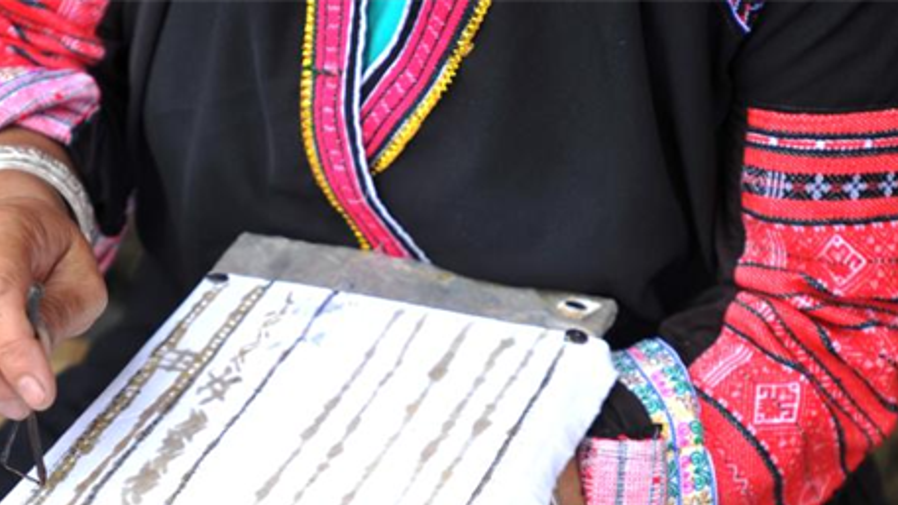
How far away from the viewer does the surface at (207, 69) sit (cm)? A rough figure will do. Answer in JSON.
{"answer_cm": 97}
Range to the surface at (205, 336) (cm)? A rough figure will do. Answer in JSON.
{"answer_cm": 92}
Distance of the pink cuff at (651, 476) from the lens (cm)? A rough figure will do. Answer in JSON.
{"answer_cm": 88}
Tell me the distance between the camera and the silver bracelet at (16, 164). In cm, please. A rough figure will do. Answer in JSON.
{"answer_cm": 98}
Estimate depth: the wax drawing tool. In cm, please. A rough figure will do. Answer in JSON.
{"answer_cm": 84}
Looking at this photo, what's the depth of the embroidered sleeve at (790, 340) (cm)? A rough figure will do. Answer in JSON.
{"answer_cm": 90}
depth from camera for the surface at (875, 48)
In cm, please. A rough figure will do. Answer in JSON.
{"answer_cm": 85}
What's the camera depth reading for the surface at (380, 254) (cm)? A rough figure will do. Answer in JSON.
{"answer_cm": 97}
